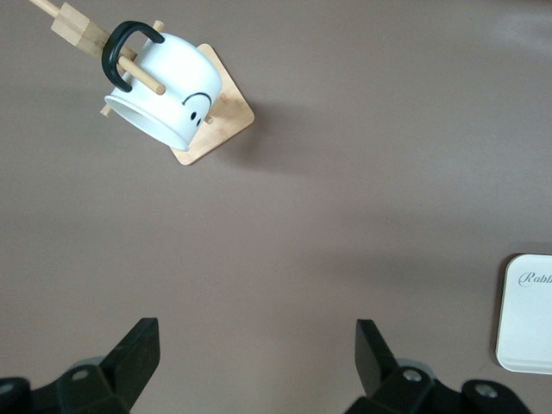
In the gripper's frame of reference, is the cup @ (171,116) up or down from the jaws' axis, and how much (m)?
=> Go 0.137 metres up.
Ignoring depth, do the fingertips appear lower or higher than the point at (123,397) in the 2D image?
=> In the 2D image, the fingertips appear higher than the point at (123,397).
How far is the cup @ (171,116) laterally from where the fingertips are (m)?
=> Maybe 0.091 metres to the left.
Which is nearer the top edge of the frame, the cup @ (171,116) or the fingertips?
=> The cup @ (171,116) is closer to the top edge than the fingertips.
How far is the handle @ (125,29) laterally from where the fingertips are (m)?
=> Maybe 0.123 metres to the left.
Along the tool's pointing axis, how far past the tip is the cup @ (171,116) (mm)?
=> Still 161 millimetres.
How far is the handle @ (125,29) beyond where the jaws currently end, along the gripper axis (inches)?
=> Approximately 5.6 inches.
